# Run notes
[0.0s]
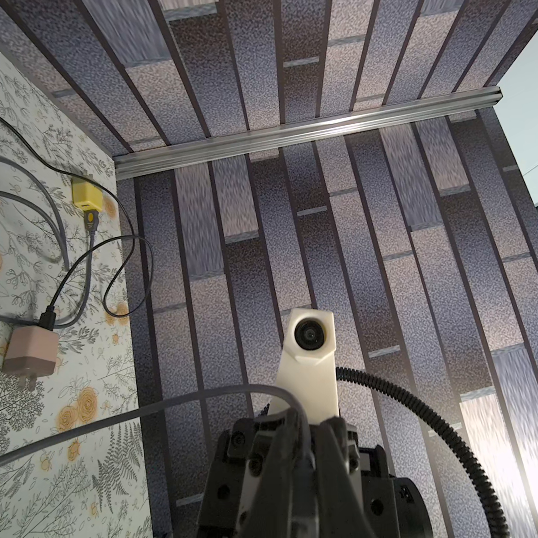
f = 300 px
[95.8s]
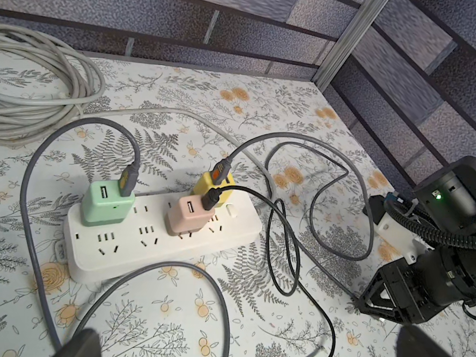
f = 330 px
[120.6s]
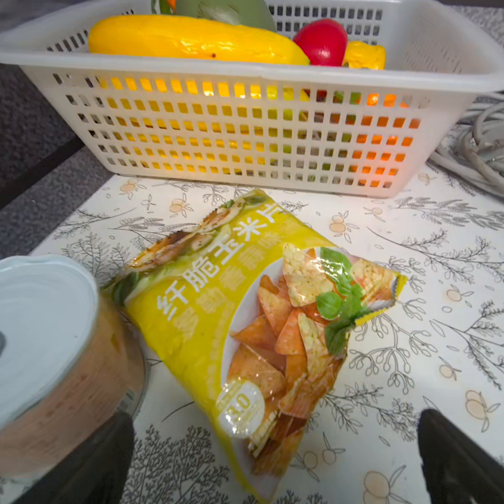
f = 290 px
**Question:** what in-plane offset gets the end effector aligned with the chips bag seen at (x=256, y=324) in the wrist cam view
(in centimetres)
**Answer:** 0.7 cm to the left / 0.1 cm up

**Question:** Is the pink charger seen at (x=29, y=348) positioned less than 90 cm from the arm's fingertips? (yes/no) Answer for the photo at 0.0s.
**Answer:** Yes

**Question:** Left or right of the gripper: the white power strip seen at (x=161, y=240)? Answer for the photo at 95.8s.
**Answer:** Left

